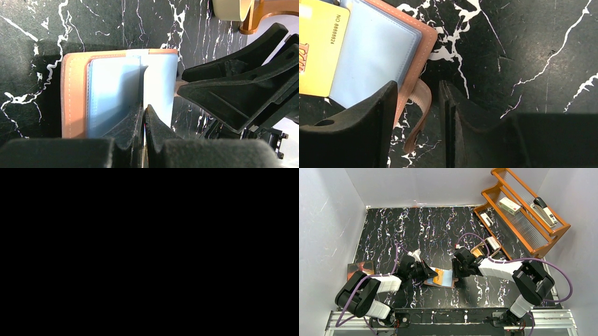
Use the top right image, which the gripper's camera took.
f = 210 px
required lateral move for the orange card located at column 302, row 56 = Left.
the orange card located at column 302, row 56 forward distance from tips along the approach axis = 2 cm.
